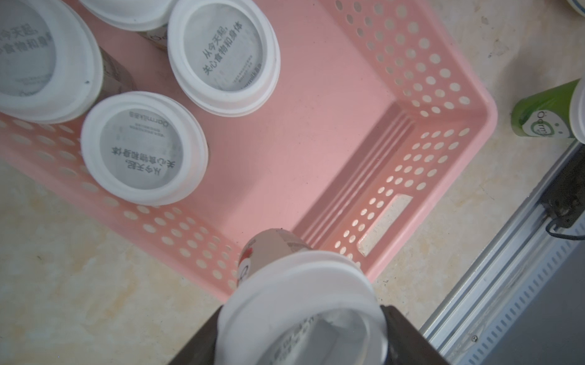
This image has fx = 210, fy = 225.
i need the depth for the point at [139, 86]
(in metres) 0.192 m from the camera.
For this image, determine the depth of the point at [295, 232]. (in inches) 9.3 in or so.
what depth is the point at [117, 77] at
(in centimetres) It's roughly 16.2 cm from the lens.
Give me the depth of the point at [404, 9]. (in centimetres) It's 15.4 cm away.
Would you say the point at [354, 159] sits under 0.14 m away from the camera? nope
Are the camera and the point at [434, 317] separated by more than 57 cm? nope
